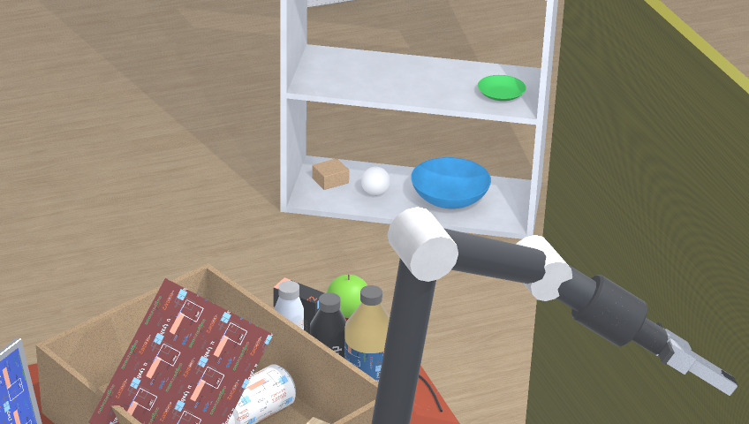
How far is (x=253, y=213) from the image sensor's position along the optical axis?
4254mm

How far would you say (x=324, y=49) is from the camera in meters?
4.262

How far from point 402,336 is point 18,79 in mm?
2870

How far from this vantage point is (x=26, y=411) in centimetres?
241.1

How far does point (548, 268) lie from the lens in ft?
7.436

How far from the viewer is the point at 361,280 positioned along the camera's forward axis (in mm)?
2800

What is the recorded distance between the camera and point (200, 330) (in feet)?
8.088

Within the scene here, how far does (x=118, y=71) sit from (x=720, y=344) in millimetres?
2625

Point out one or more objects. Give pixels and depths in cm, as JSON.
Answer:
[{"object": "jar", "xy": [264, 396], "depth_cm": 256.7}]

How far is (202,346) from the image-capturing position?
2.463 meters

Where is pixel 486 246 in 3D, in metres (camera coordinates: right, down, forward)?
(0.128, 0.040, 2.128)

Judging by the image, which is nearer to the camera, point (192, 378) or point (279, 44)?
point (192, 378)

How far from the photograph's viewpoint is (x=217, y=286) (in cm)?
270.2

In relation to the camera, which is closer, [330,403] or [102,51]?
[330,403]

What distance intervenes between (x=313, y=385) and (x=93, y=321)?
320 millimetres

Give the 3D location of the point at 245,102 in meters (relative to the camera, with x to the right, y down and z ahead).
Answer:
(-0.324, -0.277, 4.677)

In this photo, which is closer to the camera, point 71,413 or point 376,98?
point 71,413

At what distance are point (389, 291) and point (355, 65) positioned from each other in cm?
54.3
